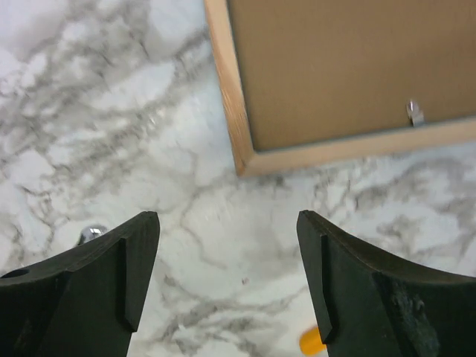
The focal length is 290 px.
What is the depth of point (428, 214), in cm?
22.9
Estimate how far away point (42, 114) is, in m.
0.241
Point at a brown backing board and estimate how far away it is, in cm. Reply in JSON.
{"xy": [450, 100], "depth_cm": 19.7}
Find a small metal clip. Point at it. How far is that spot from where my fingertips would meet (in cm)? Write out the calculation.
Where the fingertips would meet: pixel (228, 218), depth ≈ 14.9 cm
Small metal clip: pixel (415, 114), depth ≈ 20.1 cm
Forward = object depth - fingertip depth = 20.1 - 14.9 = 5.2 cm
Right of the fingertips ≈ 12.8 cm
Down from the fingertips ≈ -6.5 cm
Total distance = √(forward² + right² + down²) = √(5.2² + 12.8² + (-6.5)²) = 15.3 cm
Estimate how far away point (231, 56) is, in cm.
19.6
